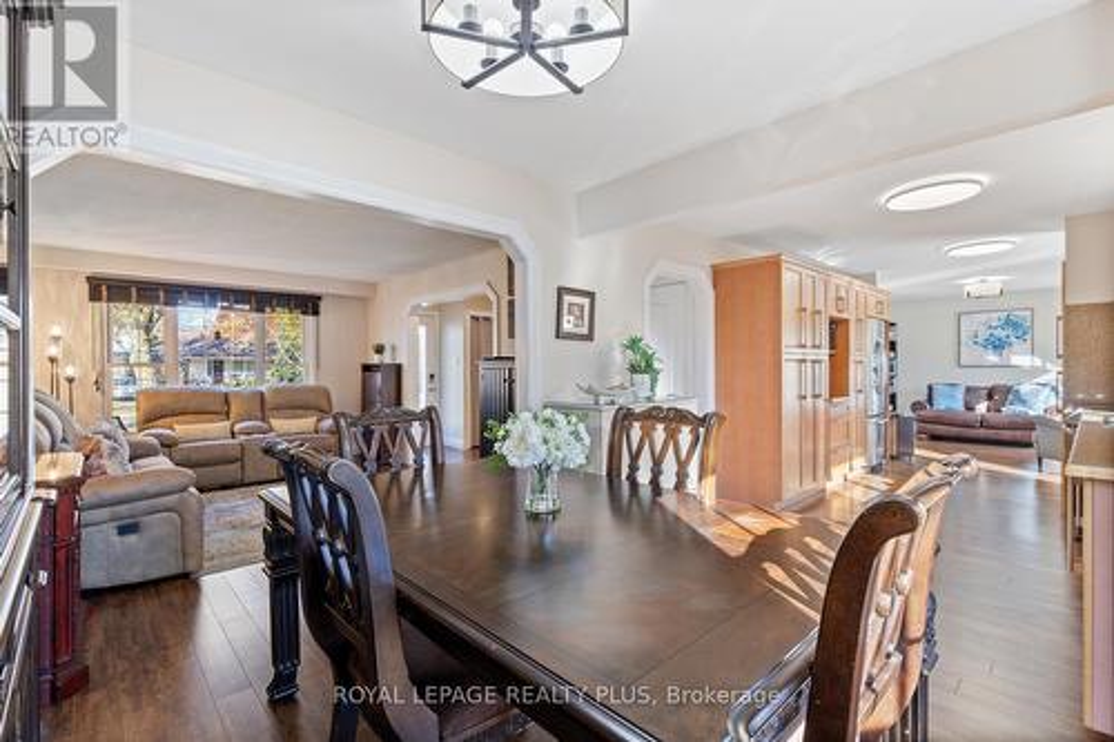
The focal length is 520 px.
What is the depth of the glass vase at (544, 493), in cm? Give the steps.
Edges: (542, 465), (542, 515)
Real span ~ 16.2 cm
Span in the image = 515 - 465 = 50 px
Distance = focal length * real span / span in the image = 520 * 16.2 / 50 = 168.5 cm
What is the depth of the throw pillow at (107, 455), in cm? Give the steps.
Edges: (80, 451), (128, 451)
Real span ~ 30.6 cm
Span in the image = 128 - 80 = 48 px
Distance = focal length * real span / span in the image = 520 * 30.6 / 48 = 331.5 cm
